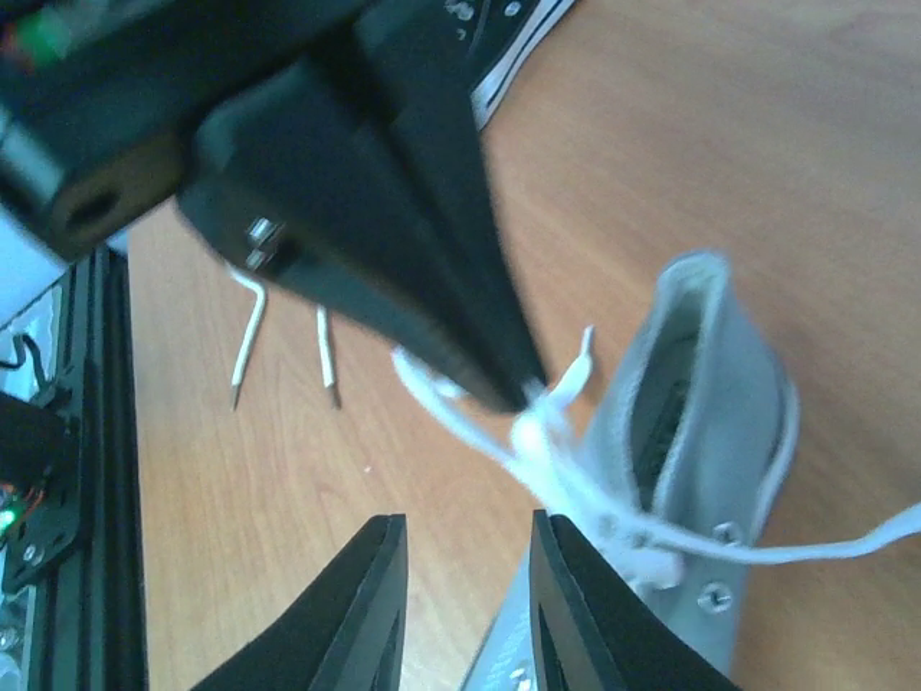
Along the line the hand is pointing, how far ahead of the fingertips does the black sneaker located at (500, 32) lie?
A: 390mm B: 224mm
A: 390mm
What's the planar correction from the current tool axis to the black sneaker located at (500, 32)?
A: right 20mm, down 99mm B: right 20mm, up 99mm
B: right 20mm, up 99mm
